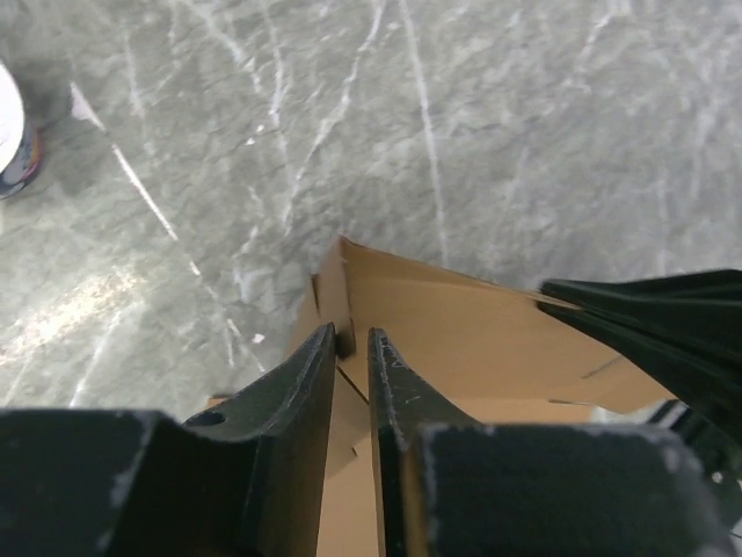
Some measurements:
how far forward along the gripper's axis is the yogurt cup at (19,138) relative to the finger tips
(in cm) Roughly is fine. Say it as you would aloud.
Eight centimetres
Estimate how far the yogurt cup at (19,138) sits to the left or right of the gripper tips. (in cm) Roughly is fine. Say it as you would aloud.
Left by fourteen centimetres
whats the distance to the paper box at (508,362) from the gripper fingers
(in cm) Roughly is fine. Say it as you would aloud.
Fifteen centimetres
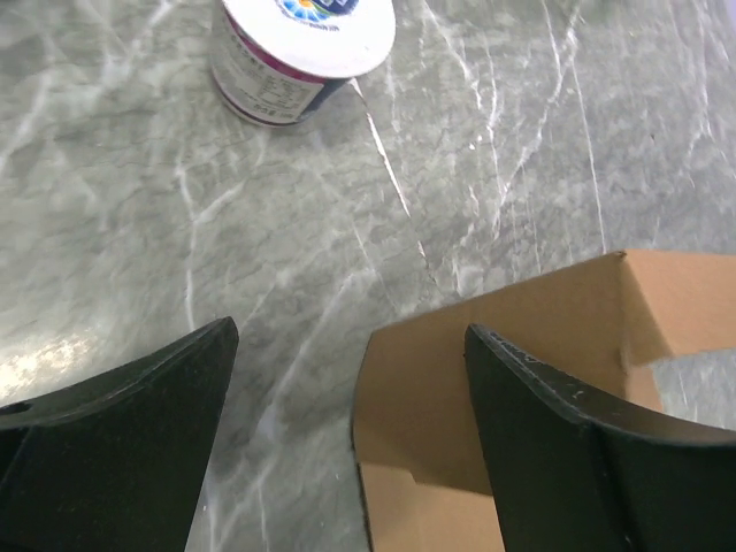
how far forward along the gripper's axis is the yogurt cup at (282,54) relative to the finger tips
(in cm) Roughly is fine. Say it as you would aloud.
Eight centimetres
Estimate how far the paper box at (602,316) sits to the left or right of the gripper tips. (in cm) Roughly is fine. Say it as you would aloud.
Right by seven centimetres
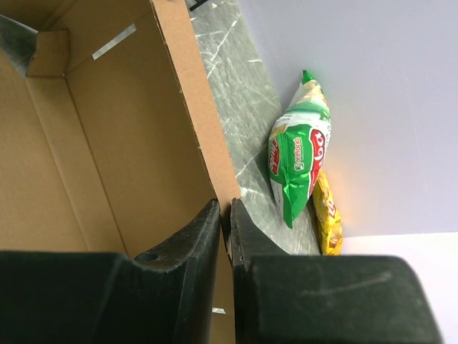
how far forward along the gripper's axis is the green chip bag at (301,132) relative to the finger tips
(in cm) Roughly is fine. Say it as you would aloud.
Twenty-two centimetres
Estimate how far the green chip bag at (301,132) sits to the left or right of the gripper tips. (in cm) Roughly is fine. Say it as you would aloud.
Right by ten centimetres
